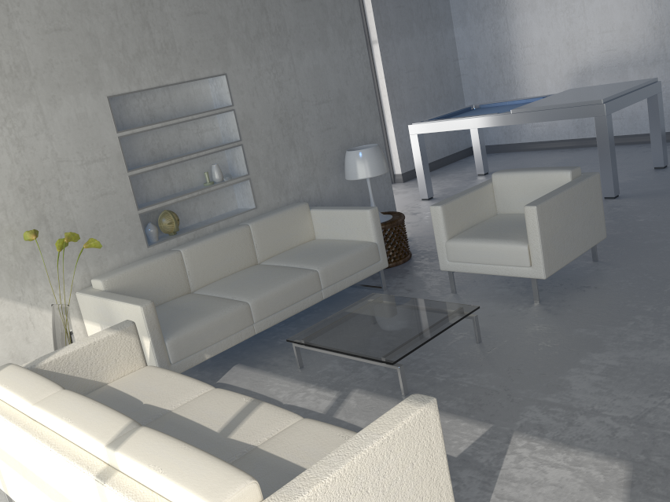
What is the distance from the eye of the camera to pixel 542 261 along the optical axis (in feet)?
13.2

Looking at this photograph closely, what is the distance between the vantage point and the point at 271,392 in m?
3.67

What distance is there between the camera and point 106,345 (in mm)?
3224

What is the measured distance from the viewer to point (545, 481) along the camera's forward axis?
8.32 feet

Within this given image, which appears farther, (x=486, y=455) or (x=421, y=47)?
(x=421, y=47)

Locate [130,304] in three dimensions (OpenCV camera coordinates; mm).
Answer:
(-1074, 281, 3639)

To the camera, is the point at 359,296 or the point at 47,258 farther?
the point at 359,296

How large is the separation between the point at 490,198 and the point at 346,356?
1816mm

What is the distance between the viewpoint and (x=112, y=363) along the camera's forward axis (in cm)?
325

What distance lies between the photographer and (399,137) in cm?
866

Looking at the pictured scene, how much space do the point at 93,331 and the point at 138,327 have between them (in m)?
0.62

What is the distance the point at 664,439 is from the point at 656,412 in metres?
0.20

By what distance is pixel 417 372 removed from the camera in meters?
3.57

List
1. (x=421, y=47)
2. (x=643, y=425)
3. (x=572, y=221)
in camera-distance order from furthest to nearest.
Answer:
(x=421, y=47) > (x=572, y=221) > (x=643, y=425)

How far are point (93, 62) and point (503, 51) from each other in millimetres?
6145

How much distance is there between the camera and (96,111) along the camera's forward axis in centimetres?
420

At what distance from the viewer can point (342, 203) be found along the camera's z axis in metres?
5.71

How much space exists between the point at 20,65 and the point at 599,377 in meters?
3.44

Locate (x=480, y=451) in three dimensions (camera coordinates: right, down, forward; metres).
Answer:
(0.58, 0.79, 2.79)

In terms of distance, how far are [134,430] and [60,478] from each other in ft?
1.19

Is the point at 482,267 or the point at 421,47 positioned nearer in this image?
the point at 482,267

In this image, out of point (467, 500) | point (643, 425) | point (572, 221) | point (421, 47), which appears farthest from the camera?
point (421, 47)

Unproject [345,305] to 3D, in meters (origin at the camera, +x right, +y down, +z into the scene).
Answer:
(0.07, 0.37, 4.75)
